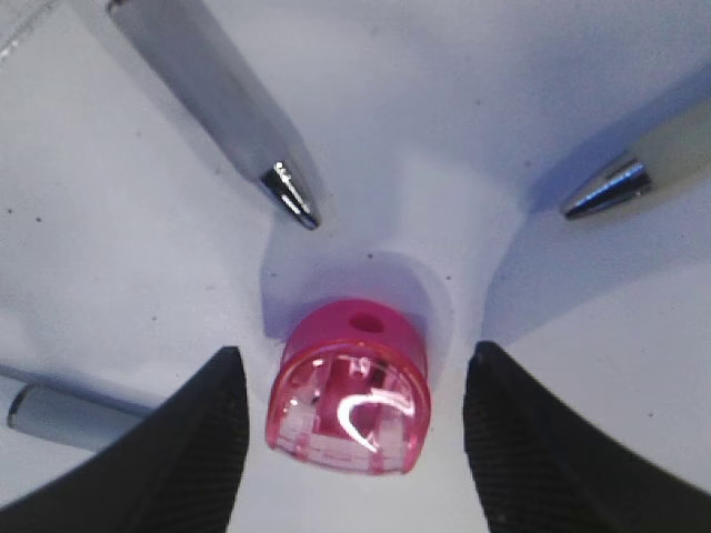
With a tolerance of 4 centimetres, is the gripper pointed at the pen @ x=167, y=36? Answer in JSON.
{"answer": false}
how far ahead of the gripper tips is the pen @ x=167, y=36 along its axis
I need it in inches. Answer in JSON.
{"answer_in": 0.3}
